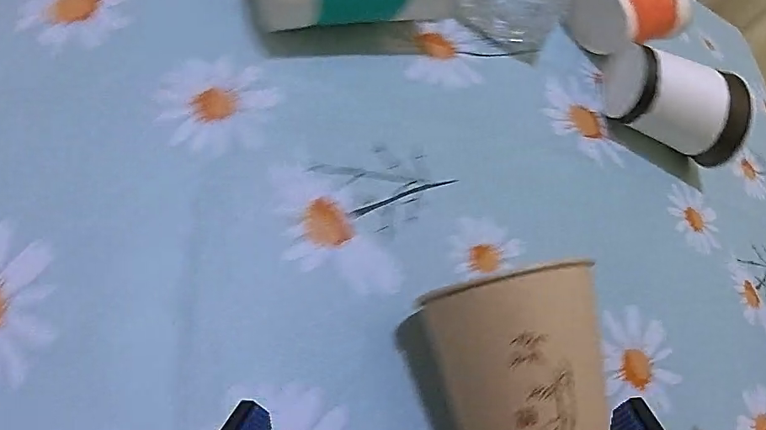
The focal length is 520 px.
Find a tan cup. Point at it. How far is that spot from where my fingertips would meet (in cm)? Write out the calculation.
Where the fingertips would meet: at (442, 406), depth ~ 13.1 cm
Tan cup: at (518, 337), depth ~ 17.2 cm
Forward = object depth - fingertip depth = 17.2 - 13.1 = 4.1 cm
Right of the fingertips ~ 2.6 cm
Down from the fingertips ~ -1.2 cm
Straight-line distance = sqrt(forward**2 + right**2 + down**2) = sqrt(4.1**2 + 2.6**2 + (-1.2)**2) = 5.0 cm
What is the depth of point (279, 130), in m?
0.22
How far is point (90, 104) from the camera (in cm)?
18.1
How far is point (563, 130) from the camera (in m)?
0.30
